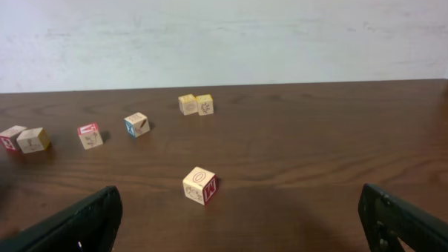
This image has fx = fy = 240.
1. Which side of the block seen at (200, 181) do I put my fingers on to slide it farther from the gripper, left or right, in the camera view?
Right
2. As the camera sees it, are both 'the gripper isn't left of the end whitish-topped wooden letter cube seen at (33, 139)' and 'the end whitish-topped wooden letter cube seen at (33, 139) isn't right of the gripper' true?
Yes
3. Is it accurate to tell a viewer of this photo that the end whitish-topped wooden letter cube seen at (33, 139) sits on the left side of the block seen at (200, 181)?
Yes
